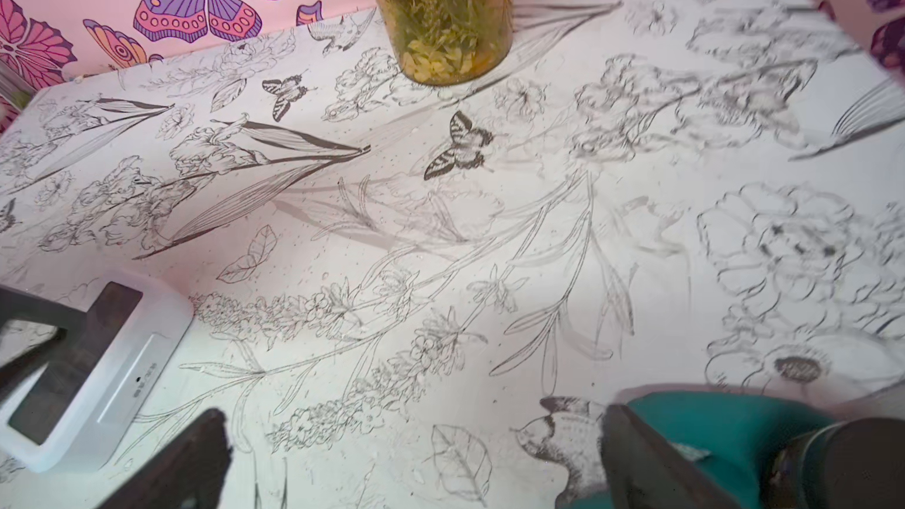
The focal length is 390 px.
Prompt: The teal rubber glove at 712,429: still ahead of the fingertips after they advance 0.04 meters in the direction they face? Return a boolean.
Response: True

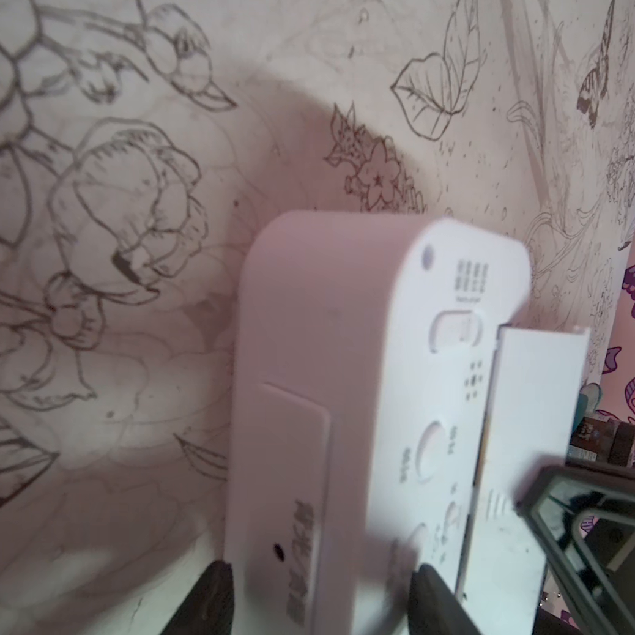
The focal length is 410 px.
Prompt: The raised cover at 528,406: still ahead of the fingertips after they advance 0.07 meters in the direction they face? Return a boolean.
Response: False

